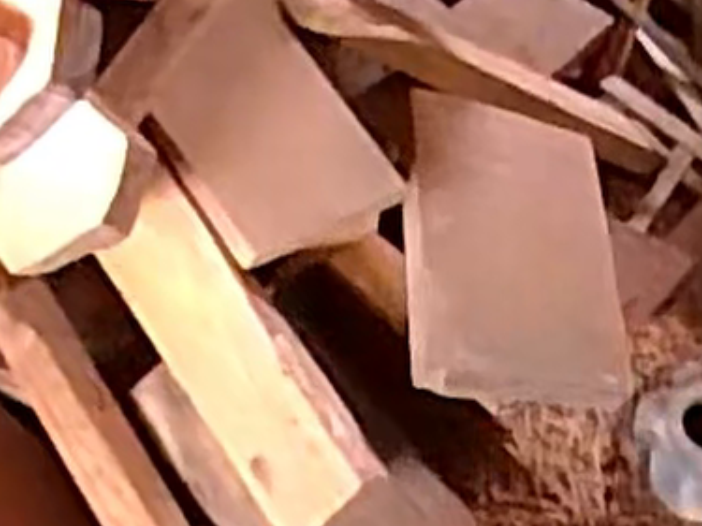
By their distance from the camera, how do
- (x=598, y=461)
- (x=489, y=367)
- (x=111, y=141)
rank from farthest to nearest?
(x=598, y=461)
(x=489, y=367)
(x=111, y=141)

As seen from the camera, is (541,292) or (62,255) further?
(541,292)

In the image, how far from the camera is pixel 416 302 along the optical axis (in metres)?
1.323

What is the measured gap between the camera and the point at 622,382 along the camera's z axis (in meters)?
1.317

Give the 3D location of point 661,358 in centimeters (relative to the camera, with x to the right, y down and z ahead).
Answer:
(34.5, 10.6, 153.1)

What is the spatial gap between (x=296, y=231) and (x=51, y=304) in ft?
0.808

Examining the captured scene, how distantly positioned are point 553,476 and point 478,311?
0.208m

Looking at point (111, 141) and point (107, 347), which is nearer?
point (111, 141)

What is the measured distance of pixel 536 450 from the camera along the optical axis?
1.413 metres

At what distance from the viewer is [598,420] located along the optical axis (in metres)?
1.458

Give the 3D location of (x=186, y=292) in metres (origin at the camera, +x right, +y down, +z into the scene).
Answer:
(-0.151, 0.028, 1.292)

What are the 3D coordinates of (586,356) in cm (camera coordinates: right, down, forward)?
(22.7, 9.0, 133.3)

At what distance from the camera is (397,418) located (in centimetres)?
140.9

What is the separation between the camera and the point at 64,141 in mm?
1170

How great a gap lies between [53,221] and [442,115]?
489 mm

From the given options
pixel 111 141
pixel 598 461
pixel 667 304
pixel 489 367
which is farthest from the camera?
pixel 667 304

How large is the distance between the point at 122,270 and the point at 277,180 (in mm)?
168

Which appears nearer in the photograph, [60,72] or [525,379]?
[60,72]

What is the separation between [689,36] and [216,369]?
3.467ft

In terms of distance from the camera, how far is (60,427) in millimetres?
1296

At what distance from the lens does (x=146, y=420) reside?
1330 mm

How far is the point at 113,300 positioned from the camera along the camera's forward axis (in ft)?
4.319

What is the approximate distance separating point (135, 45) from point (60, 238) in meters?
0.228
